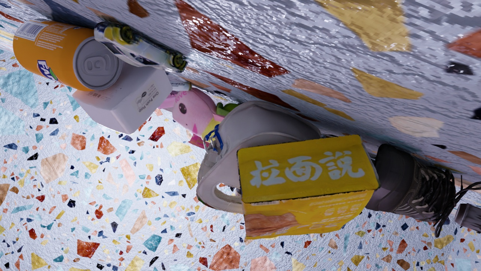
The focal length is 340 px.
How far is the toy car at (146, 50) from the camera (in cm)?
38.5
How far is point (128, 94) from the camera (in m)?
0.463
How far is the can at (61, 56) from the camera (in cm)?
46.1
